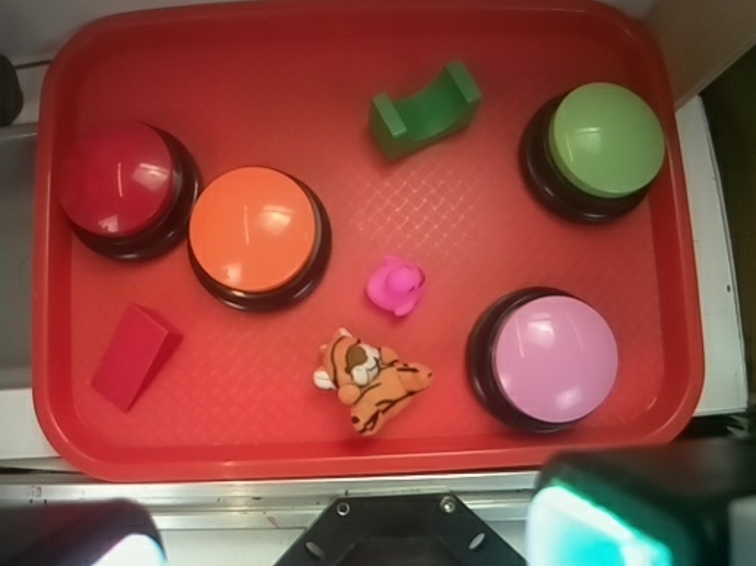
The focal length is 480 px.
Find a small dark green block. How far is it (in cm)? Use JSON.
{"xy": [424, 111], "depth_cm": 29.8}
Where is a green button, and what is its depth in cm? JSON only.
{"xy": [601, 142], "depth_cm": 27.6}
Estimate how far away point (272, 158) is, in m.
0.308
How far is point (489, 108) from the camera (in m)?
0.313
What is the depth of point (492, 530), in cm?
26.9
